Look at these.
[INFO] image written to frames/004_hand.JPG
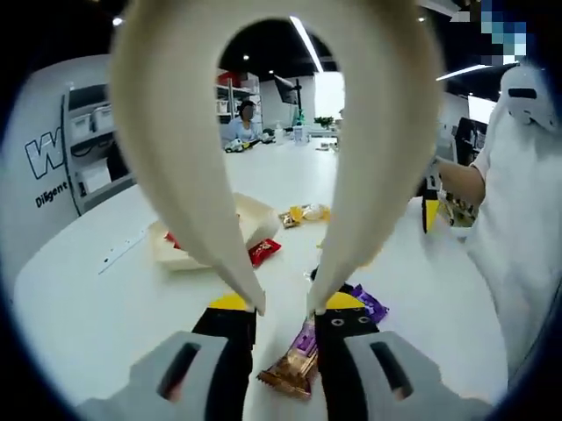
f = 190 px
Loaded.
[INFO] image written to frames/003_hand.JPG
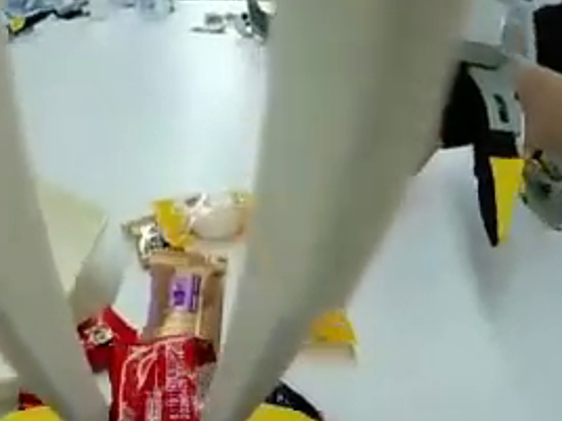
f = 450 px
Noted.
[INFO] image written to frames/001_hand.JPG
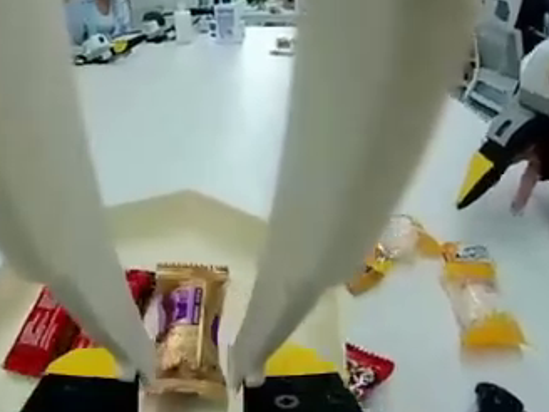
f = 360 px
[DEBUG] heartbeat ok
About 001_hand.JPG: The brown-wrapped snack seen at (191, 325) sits 6in from the camera.
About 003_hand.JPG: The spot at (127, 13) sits 49in from the camera.
